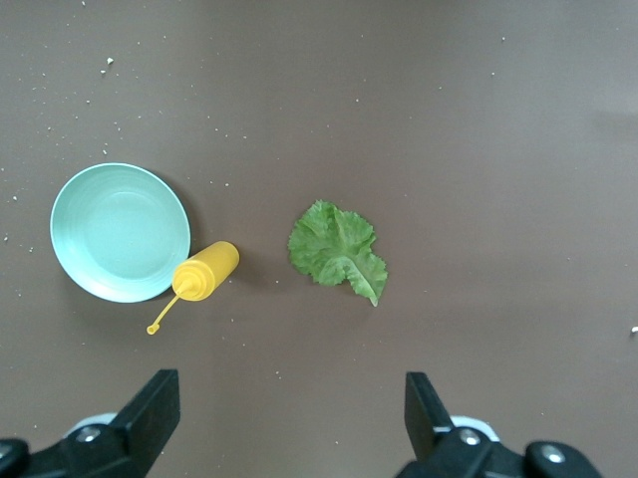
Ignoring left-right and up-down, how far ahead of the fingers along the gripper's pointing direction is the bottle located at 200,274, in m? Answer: It's 0.256 m.
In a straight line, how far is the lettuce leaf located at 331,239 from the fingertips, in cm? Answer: Approximately 39.2 cm.
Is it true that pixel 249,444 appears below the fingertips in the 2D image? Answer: Yes.
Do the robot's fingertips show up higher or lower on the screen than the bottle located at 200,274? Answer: The robot's fingertips are lower in the 2D image.
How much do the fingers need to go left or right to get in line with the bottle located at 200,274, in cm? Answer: Roughly 11.8 cm left for the bottle located at 200,274.
